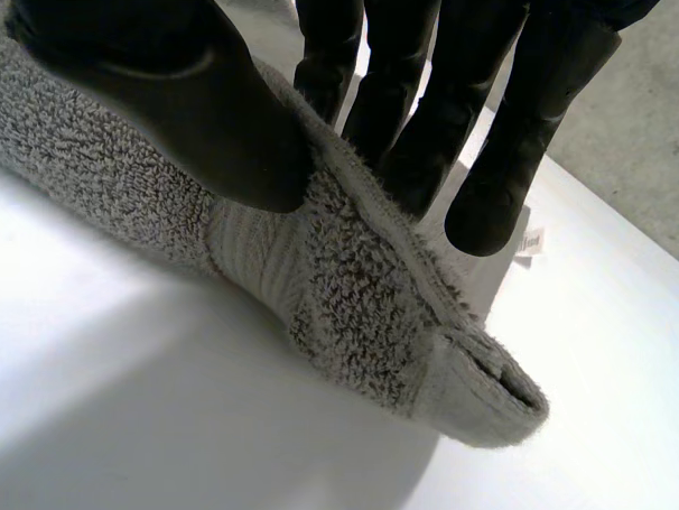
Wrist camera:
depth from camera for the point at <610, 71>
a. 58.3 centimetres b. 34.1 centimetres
a
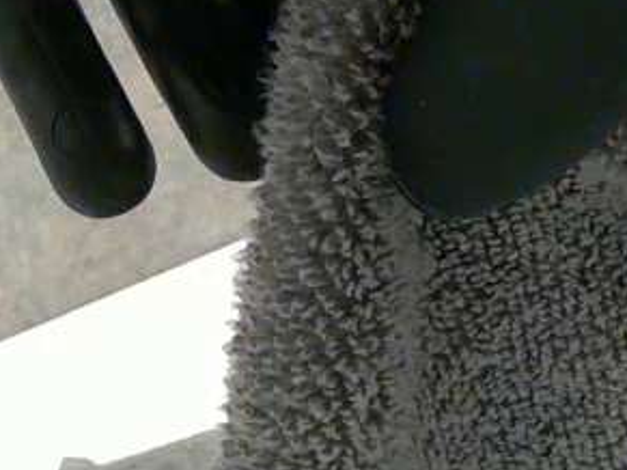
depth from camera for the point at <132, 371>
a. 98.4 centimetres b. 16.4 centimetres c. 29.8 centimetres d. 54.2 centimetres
d
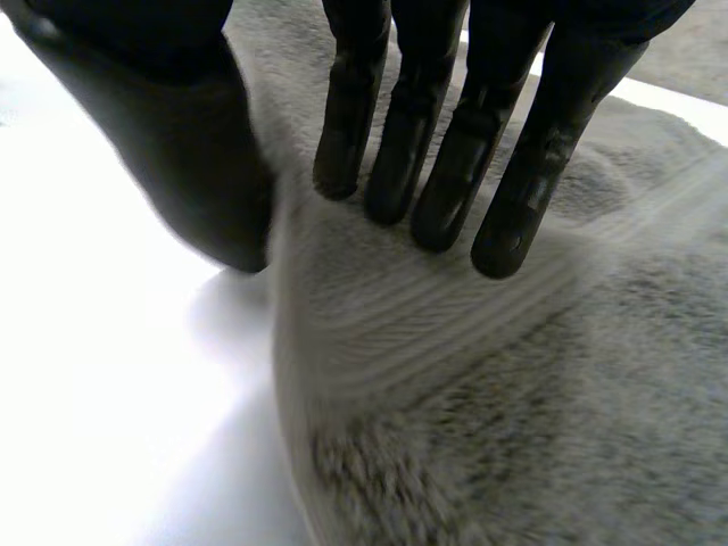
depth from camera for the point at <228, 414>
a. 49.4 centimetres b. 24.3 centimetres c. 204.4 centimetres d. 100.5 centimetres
b
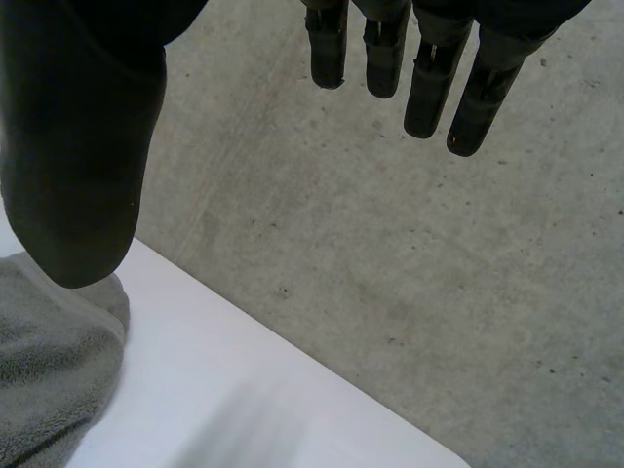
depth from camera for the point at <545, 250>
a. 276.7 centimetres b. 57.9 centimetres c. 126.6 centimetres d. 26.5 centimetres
b
